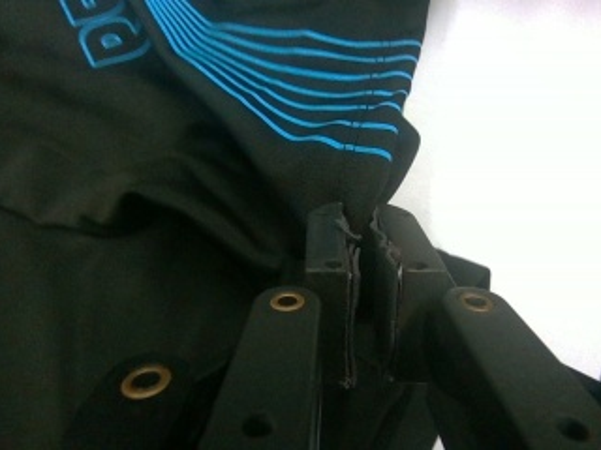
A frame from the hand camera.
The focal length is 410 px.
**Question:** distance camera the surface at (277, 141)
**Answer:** ~14.1cm

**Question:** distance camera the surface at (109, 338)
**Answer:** ~13.1cm

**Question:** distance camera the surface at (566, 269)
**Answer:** ~14.2cm

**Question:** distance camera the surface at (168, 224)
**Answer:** ~15.0cm

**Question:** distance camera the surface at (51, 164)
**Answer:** ~17.2cm

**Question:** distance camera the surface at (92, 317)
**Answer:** ~14.3cm

